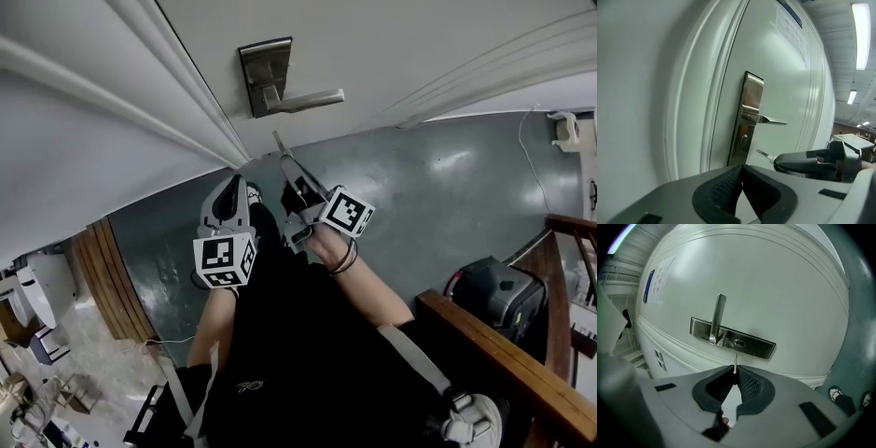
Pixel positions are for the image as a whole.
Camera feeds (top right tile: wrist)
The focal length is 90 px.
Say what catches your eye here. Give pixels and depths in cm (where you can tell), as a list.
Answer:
- key (765, 155)
- plate (746, 120): 24.7 cm

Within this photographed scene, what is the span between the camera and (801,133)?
0.49 meters

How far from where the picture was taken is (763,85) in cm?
27.9

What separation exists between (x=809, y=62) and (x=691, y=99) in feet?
2.46

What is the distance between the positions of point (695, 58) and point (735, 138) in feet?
0.72

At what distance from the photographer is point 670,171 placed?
14.2 centimetres

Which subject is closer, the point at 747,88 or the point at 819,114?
the point at 747,88

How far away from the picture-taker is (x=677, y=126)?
15.4cm

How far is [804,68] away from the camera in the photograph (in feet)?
1.39

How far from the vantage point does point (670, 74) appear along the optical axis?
139 millimetres

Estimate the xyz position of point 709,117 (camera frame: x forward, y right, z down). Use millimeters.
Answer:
(204, -66, 12)

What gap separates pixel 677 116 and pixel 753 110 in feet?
0.64

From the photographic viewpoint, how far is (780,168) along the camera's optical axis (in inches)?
4.89

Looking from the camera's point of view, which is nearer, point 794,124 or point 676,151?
point 676,151

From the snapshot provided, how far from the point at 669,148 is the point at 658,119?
0.06m

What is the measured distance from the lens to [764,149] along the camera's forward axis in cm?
31.9

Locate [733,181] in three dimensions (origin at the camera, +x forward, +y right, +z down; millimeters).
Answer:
(73, -3, 72)

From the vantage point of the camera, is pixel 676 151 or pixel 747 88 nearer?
pixel 676 151
